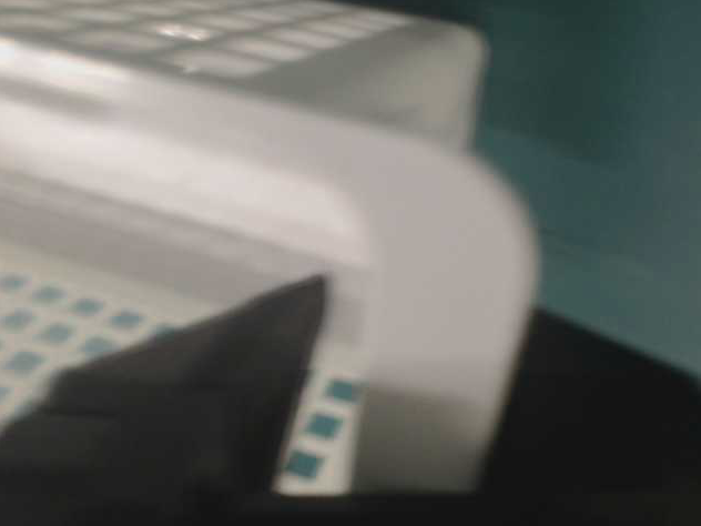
Query: How far into the scene is point (587,117), counting from the camera? No need to be exact.
Result: 18 cm.
Query: Need to know the nearer one: point (81,246) or point (640,224).
Result: Point (640,224), it seems.
Query: Quick one: depth of point (699,147)? No need to be exact.
Result: 18 cm from the camera.
Query: Give me the depth of point (490,50). No need to be exact.
Result: 18 cm from the camera.
Query: How far away from the viewer does point (372,427) sit? No need to be exact.
Result: Maybe 9 cm.
Query: depth of point (607,100)
No need to be exact.
Result: That's 18 cm.
Query: Find the real distance, not the image one, between point (81,246) and point (607,100). No need to be exact.
Result: The distance is about 18 cm.
